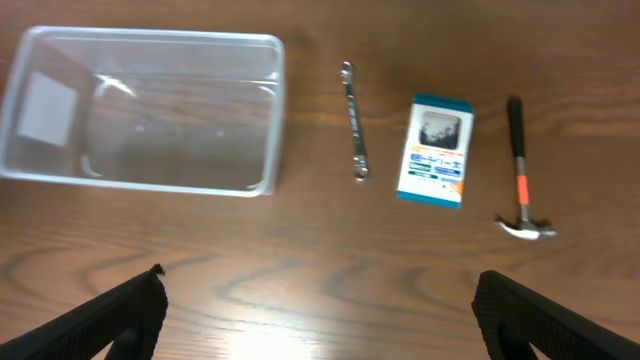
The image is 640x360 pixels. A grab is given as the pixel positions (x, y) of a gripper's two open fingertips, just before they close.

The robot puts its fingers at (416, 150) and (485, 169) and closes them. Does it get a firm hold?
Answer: No

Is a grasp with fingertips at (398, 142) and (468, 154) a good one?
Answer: Yes

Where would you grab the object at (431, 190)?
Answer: [[398, 150], [468, 149]]

